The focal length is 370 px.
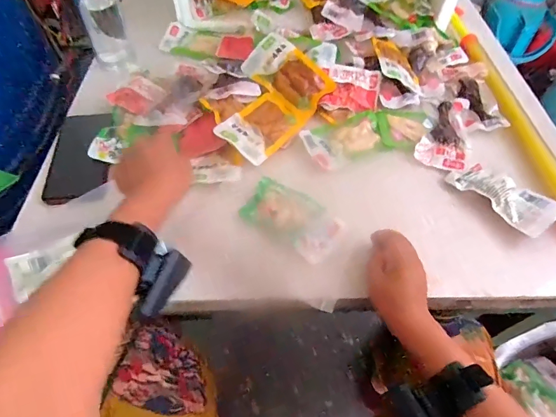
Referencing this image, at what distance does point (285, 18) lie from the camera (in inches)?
29.10

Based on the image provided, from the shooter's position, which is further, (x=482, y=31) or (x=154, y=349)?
(x=482, y=31)

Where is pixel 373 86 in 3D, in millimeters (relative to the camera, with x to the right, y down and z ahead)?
(159, -202, 613)

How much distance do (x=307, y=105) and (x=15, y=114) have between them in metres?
0.74

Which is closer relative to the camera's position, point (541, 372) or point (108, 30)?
point (108, 30)

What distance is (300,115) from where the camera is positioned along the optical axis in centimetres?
59.4

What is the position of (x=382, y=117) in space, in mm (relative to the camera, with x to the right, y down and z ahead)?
(167, -145, 587)

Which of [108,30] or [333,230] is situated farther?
[108,30]

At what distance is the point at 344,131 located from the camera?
22.56 inches

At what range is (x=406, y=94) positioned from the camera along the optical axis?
0.62 meters

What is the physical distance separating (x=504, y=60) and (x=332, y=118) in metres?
0.40

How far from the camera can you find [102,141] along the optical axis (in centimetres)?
53.3

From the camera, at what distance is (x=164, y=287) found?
0.35 m

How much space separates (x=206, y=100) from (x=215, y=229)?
0.650 ft

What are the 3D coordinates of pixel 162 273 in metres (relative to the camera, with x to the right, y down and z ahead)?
(-0.109, 0.062, 0.354)

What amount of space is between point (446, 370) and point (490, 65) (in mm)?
566

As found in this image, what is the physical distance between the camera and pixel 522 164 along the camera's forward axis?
552mm

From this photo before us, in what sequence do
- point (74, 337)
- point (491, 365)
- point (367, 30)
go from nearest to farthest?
point (74, 337) < point (491, 365) < point (367, 30)

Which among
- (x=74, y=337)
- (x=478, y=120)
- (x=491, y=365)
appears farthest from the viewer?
(x=478, y=120)

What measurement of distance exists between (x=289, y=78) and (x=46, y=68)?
0.67m

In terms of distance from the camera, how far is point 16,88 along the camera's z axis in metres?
0.89

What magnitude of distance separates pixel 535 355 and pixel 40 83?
126.0cm

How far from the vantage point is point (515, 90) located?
64.3 centimetres
